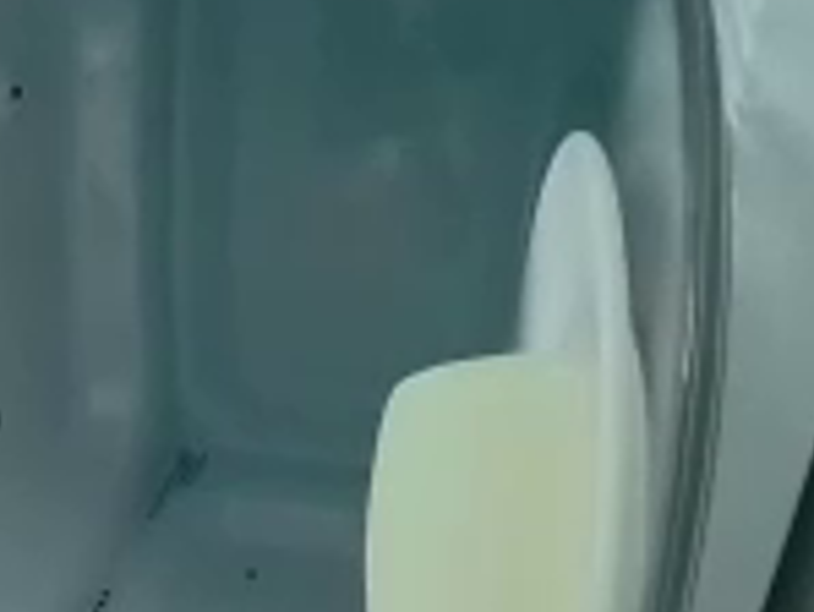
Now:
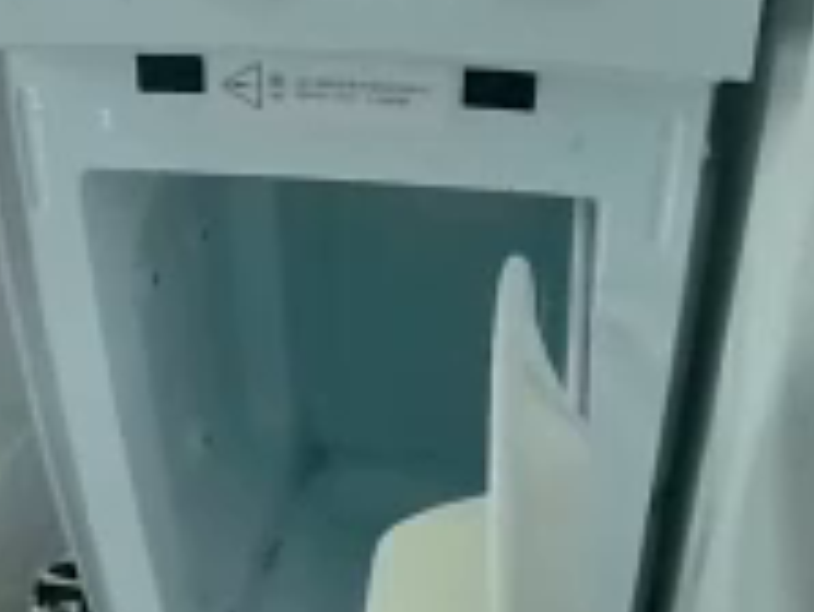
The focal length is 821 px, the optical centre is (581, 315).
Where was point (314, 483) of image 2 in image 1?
[172, 507]
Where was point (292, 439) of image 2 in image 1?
[141, 435]
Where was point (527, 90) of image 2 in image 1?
out of view
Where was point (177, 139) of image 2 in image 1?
out of view
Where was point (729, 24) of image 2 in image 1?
out of view
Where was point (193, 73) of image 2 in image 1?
out of view
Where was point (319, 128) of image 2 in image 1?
out of view
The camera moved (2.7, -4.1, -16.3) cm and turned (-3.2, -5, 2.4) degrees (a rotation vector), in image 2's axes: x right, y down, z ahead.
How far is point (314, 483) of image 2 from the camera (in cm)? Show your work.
Match in image 1: (172, 507)
Lens distortion: too large to triangulate
Estimated depth: about 55.5 cm
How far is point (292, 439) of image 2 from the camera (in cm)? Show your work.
Match in image 1: (141, 435)
Lens distortion: too large to triangulate
Estimated depth: about 54.8 cm
